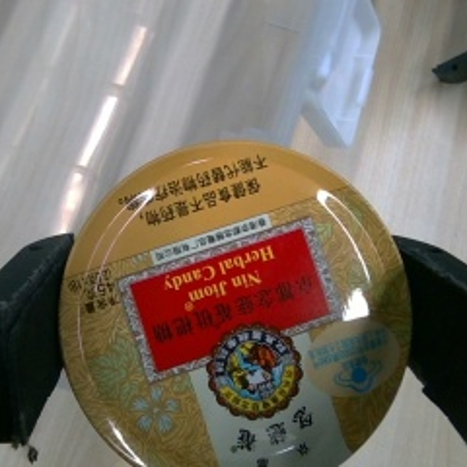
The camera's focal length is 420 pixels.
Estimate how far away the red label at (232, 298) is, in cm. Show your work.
Physical size ≈ 3.4 cm
Edge pixels: (144, 328), (316, 271)
Size in pixels = √((316 − 144)² + (328 − 271)²) = 181 px
Depth = focal length × physical size / size in pixels = 420 × 3.4 / 181 = 7.9 cm
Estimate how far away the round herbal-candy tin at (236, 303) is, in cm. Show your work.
Physical size ≈ 6.7 cm
Edge pixels: (61, 302), (409, 305)
Size in pixels = √((409 − 61)² + (305 − 302)²) = 348 px
Depth = focal length × physical size / size in pixels = 420 × 6.7 / 348 = 8.1 cm
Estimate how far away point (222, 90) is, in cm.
26.0
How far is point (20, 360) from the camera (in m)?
0.069
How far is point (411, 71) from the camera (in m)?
0.266
